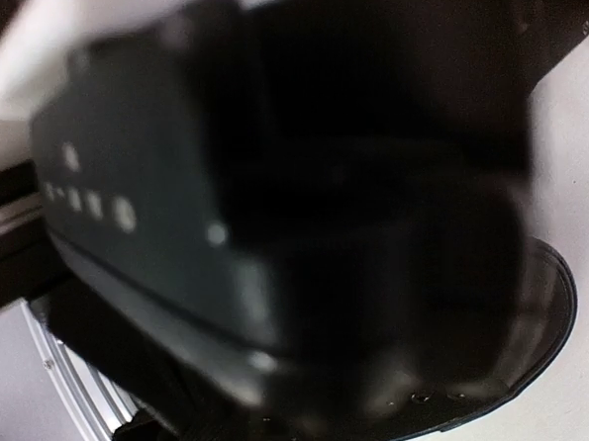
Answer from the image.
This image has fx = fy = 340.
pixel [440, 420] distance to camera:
5.1 inches
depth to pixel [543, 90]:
6.2 inches
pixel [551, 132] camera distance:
6.1 inches
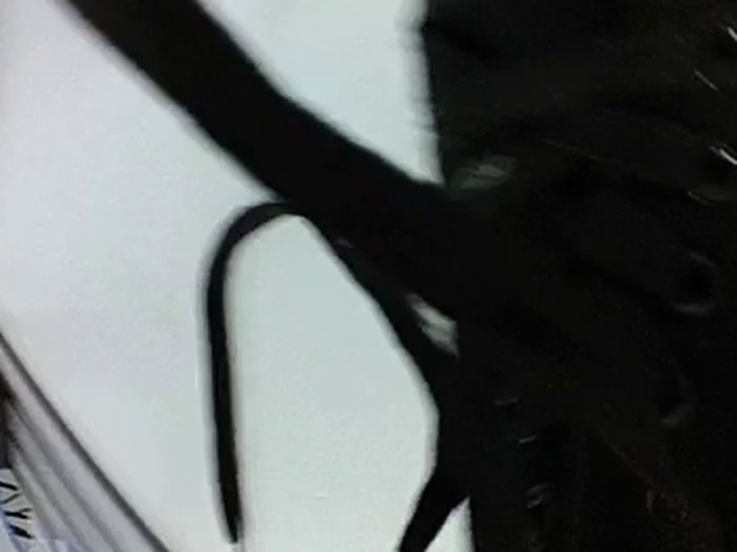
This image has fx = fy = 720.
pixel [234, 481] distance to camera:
10.1 inches
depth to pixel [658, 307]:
3.8 inches
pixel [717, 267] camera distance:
3.5 inches
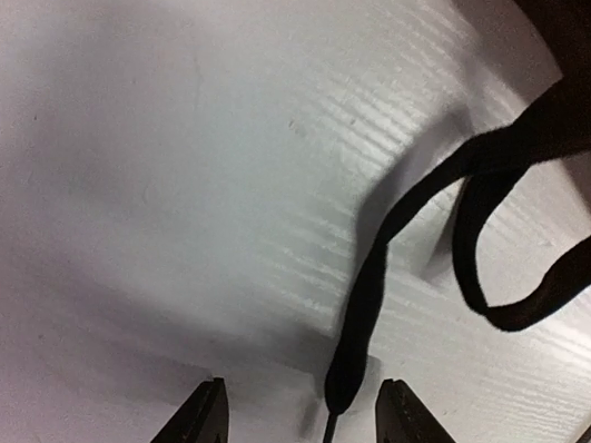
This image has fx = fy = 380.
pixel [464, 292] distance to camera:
3.8 inches
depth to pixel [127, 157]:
3.1 inches
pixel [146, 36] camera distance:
2.8 inches
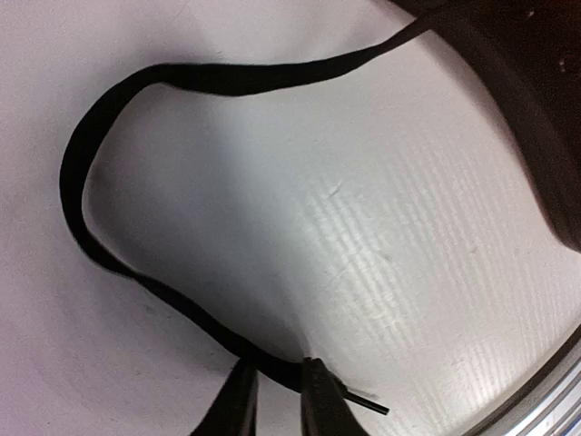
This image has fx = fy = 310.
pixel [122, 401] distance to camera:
3.7 inches
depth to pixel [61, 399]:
3.6 inches
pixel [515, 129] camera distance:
3.6 inches
